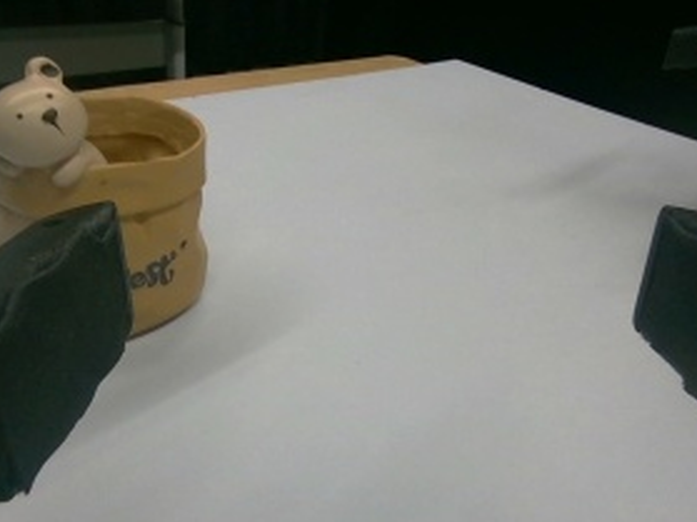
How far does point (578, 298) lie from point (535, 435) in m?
0.11

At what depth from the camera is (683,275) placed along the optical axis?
0.07 meters

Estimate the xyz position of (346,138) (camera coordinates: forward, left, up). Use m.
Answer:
(0.434, 0.002, 0.099)

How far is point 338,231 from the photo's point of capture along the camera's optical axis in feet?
1.02

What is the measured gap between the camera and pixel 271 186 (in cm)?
34.7

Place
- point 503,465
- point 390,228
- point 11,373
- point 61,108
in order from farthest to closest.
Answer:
point 390,228, point 503,465, point 61,108, point 11,373

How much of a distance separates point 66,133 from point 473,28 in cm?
122.7

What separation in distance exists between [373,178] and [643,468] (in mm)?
241

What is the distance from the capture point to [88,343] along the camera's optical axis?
0.07 meters

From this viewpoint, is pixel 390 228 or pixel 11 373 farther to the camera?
pixel 390 228

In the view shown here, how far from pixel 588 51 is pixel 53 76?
107.6 centimetres

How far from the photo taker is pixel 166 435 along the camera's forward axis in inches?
7.21

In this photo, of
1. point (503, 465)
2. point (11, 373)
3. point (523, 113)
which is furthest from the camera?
point (523, 113)

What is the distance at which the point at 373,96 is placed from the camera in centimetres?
53.9

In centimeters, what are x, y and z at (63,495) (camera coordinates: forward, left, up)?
(16.1, 8.4, -7.0)

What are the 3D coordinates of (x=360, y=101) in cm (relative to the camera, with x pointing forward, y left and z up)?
(52.2, -1.2, 15.5)

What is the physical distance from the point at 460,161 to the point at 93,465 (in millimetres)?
343

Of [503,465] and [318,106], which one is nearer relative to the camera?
[503,465]

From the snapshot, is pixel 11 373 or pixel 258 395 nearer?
pixel 11 373

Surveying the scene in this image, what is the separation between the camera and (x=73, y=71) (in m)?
1.69

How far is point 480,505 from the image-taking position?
0.588 feet

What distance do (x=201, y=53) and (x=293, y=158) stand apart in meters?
2.24

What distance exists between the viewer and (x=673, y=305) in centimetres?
7.6
